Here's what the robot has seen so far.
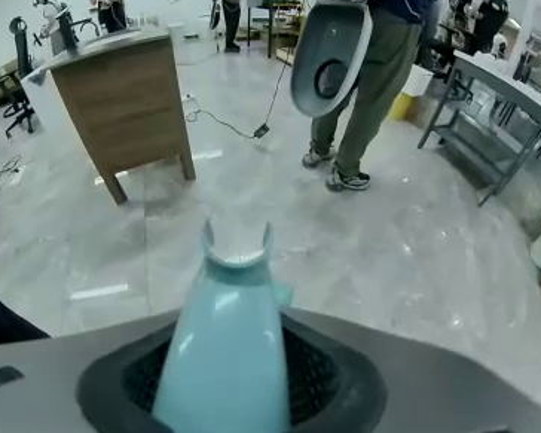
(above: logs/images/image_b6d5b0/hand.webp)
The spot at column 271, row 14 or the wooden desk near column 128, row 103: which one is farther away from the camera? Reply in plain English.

The spot at column 271, row 14 is further.

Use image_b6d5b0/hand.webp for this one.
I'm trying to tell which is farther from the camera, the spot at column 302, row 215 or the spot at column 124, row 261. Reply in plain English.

The spot at column 302, row 215 is further.

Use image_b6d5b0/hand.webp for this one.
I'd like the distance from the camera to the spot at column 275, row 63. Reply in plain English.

It's roughly 278.4 cm from the lens.

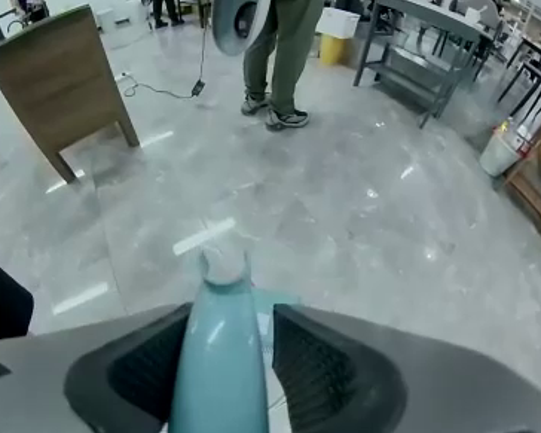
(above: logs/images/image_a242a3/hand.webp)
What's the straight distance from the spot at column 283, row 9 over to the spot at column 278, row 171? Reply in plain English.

It's about 72.5 cm.

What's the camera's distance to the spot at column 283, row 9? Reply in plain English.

That's 72.5 cm.

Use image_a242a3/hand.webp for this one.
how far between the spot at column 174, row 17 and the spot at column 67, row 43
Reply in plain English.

It's about 353.1 cm.

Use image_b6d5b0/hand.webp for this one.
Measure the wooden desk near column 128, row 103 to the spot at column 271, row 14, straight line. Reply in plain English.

It comes to 301.8 cm.

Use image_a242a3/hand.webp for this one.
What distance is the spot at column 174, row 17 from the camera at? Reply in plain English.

That's 269.6 cm.

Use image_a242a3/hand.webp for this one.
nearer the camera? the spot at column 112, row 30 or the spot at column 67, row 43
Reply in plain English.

Pretty sure it's the spot at column 67, row 43.

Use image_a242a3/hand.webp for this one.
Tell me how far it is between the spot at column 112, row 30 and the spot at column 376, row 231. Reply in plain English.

It's about 541.6 cm.

